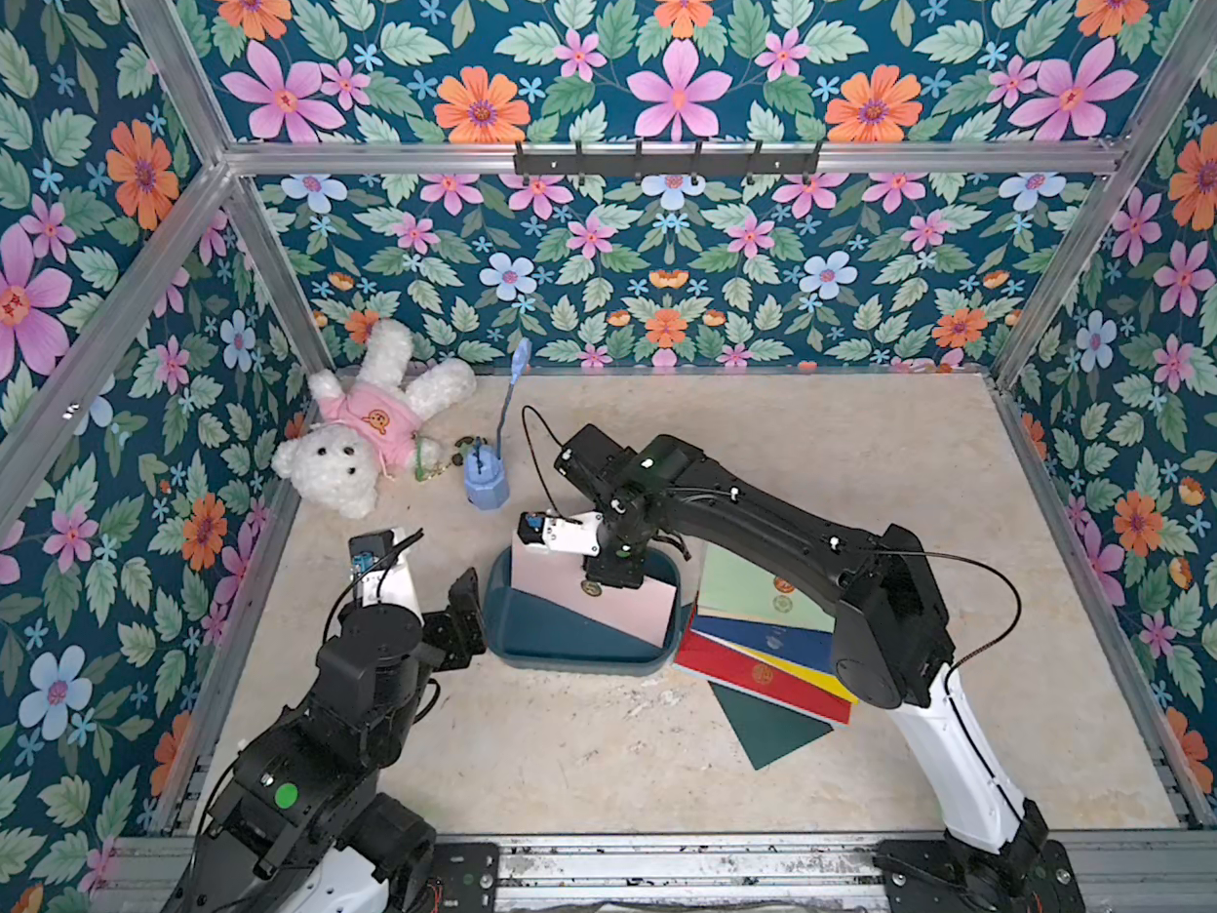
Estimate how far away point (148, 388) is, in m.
0.85
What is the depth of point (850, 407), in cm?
118.7
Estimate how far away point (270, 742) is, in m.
0.50
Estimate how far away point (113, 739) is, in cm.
78.9
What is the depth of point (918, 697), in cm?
56.8
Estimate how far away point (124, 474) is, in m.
0.80
